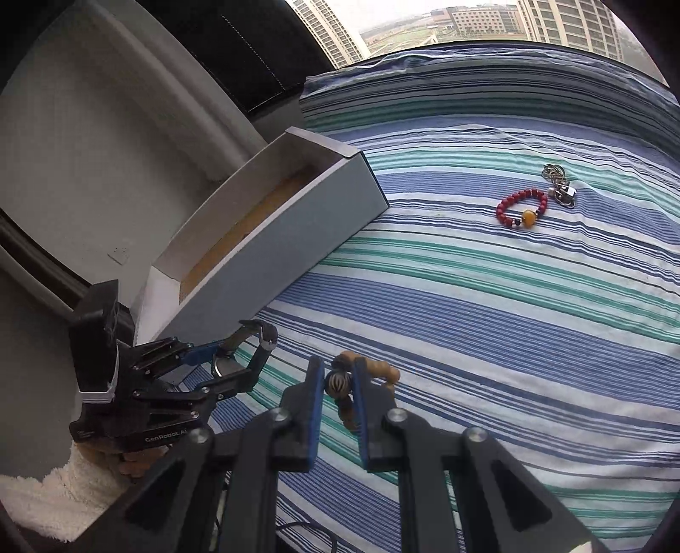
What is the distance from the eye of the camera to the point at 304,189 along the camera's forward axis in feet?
0.97

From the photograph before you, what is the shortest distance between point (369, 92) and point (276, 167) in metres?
0.29

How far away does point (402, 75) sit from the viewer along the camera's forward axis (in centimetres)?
39.8

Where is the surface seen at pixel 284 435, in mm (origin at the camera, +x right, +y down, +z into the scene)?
(-16, 43, 71)

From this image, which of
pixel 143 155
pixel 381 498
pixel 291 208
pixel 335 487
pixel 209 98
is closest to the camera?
pixel 381 498

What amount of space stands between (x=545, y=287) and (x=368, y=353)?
0.20 metres

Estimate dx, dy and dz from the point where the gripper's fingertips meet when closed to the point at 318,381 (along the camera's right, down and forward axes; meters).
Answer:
(-0.008, -0.002, -0.031)

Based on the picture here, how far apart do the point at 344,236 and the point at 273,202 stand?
0.855ft

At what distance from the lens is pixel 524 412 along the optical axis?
16.0 cm

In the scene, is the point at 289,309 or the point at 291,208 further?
the point at 289,309

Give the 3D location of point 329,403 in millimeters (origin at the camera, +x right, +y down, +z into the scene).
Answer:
(-8, 114, 256)

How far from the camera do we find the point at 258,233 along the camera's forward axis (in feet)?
0.98

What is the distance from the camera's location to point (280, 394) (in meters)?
0.29

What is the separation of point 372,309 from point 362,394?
0.660 feet

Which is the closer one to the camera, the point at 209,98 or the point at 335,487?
the point at 335,487

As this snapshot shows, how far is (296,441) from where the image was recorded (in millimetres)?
68

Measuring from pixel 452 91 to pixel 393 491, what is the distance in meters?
0.64

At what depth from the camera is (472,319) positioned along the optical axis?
226 mm

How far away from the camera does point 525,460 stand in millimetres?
138

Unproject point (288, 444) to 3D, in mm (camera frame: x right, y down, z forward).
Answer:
(-14, 45, 67)

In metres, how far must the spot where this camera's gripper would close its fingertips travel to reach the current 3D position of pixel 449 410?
0.14

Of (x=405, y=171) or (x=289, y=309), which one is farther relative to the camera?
(x=405, y=171)

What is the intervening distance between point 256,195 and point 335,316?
405 millimetres

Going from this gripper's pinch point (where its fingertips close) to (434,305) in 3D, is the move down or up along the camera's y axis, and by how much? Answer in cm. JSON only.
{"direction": "up", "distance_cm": 2.4}

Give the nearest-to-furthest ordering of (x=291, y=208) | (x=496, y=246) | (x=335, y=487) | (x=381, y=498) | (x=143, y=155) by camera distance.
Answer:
(x=381, y=498) → (x=335, y=487) → (x=496, y=246) → (x=291, y=208) → (x=143, y=155)

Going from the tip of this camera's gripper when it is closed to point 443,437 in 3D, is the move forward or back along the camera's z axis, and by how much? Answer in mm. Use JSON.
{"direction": "back", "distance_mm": 63}

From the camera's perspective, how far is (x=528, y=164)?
268 mm
